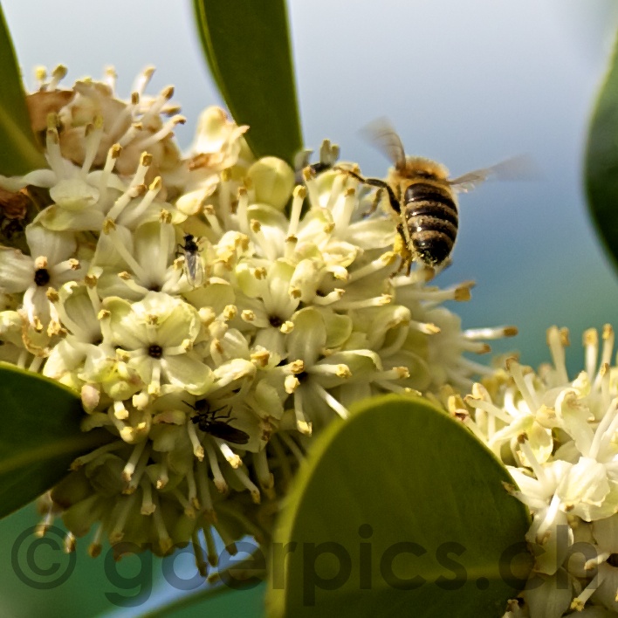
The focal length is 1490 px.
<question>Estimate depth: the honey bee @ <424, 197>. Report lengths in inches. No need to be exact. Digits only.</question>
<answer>4</answer>
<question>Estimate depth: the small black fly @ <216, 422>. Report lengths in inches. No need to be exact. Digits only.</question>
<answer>4</answer>
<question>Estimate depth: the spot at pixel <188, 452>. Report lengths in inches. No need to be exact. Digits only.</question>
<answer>4</answer>
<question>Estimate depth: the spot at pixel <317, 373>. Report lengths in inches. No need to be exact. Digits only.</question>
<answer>4</answer>
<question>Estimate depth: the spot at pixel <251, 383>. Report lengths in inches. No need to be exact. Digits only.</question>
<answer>4</answer>
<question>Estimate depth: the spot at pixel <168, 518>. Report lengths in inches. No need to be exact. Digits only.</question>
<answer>4</answer>
